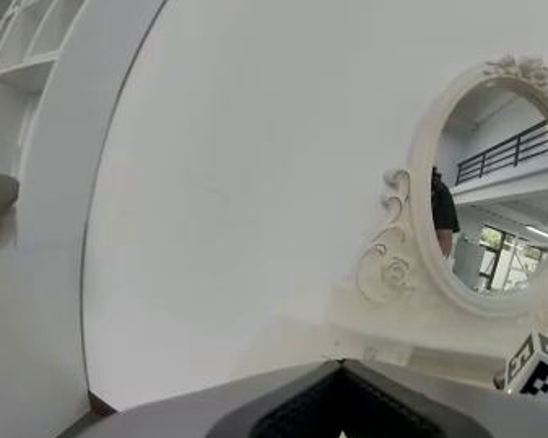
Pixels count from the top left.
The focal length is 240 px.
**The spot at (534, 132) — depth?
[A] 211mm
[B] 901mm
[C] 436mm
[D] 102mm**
C

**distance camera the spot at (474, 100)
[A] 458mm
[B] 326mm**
A

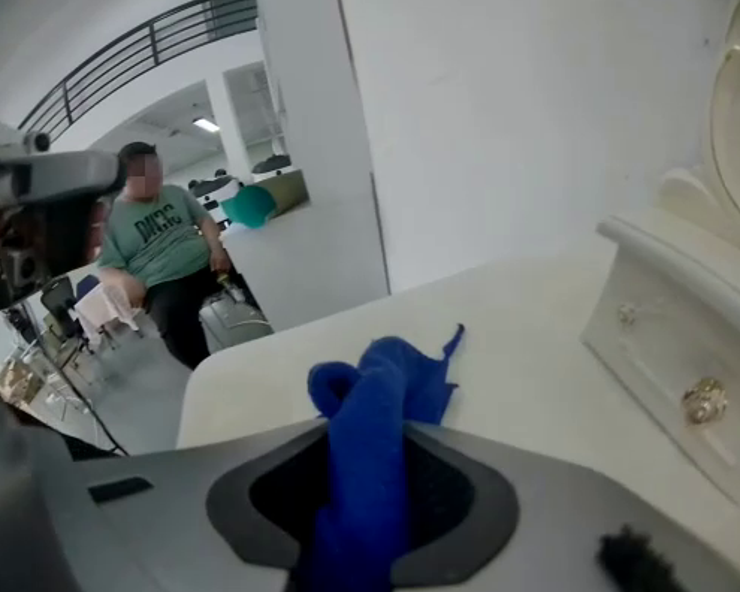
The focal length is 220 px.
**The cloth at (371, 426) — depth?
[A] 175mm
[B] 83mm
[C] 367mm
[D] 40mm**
B

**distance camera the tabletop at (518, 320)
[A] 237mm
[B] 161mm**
B

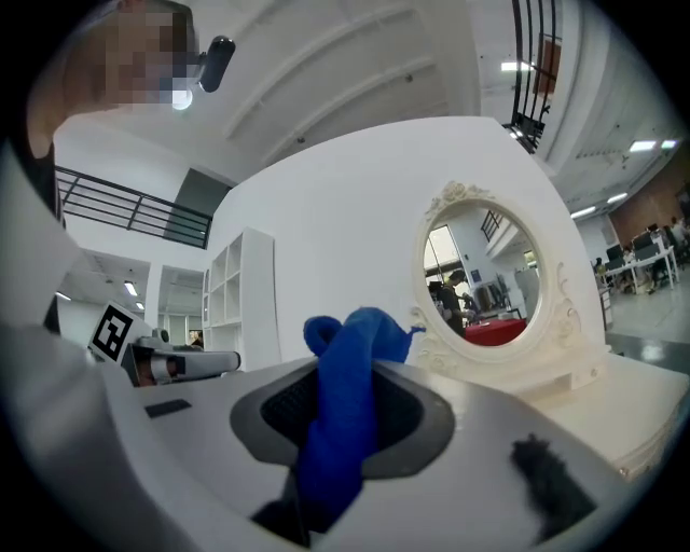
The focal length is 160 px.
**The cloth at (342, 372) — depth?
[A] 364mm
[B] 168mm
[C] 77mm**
C

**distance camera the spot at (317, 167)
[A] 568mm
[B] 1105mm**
B

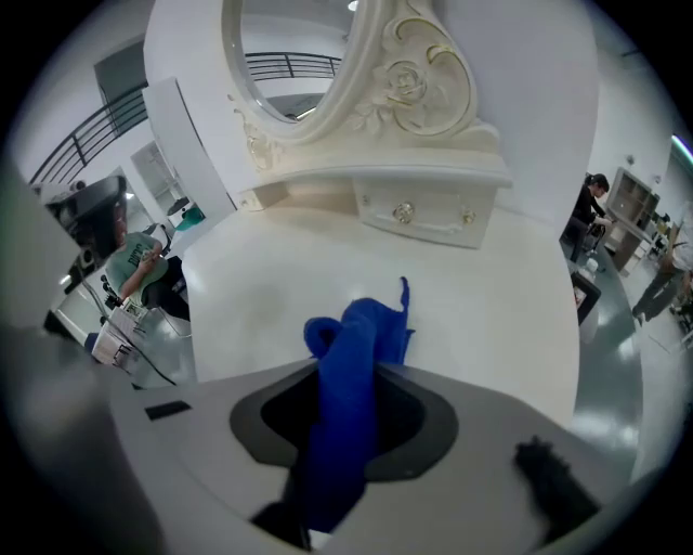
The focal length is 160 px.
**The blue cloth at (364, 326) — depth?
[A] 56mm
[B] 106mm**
B

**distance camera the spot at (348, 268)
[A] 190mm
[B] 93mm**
A

